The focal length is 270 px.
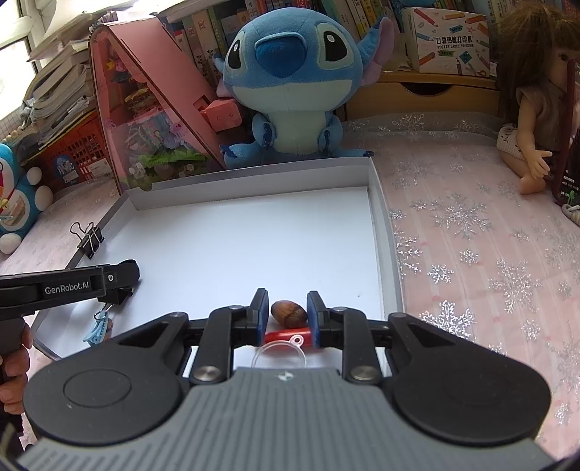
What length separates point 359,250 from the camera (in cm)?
20.3

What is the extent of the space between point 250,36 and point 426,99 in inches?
9.52

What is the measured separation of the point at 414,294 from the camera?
0.167m

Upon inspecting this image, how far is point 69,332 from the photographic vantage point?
18.7 cm

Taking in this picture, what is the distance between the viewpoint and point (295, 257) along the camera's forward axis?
0.697 feet

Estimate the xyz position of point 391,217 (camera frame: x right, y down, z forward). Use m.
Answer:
(0.090, -0.012, 0.223)

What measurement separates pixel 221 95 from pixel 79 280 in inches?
10.39

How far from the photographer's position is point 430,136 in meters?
0.297

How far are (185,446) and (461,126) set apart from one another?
1.330 feet

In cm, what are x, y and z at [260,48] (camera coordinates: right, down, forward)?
(-2.5, -16.7, 20.5)

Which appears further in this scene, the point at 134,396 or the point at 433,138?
the point at 433,138

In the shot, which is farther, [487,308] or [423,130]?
[423,130]

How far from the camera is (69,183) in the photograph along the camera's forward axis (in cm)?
46.6

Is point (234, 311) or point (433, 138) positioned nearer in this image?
point (234, 311)

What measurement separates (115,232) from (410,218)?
0.327 meters

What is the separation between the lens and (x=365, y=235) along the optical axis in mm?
213

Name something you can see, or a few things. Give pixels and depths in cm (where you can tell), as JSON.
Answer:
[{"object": "clear ring", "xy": [279, 356]}, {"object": "brown nut", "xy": [289, 313], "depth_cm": 16.0}, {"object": "doll", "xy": [533, 120]}, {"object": "small blue charm", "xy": [97, 326], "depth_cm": 18.0}, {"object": "blue plush", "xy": [290, 83], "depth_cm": 22.3}, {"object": "tray", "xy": [377, 225]}]

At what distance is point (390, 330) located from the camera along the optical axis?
3.25 inches
